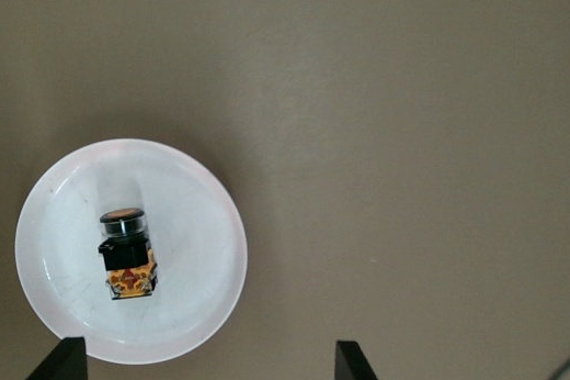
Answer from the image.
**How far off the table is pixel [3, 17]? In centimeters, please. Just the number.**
0.0

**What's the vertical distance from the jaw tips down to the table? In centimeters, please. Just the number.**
19.5

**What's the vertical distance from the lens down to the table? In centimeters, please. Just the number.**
34.9

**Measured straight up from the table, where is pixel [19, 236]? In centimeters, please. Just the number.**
1.6

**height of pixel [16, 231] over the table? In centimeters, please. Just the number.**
1.7

